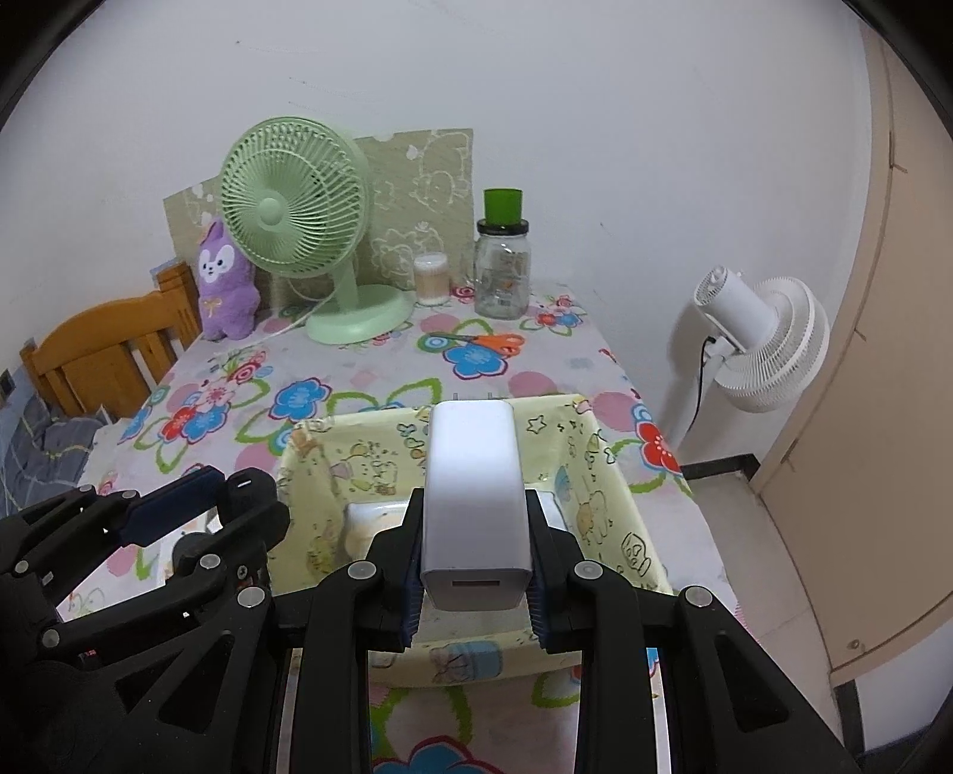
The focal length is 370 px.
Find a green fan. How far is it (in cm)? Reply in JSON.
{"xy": [296, 181], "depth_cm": 30.5}
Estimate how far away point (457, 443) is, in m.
0.105
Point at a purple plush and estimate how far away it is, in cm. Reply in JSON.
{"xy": [230, 299], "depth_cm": 49.2}
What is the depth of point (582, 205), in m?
0.543
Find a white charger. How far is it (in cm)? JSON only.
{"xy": [475, 552], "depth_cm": 8.3}
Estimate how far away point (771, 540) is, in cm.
90.9
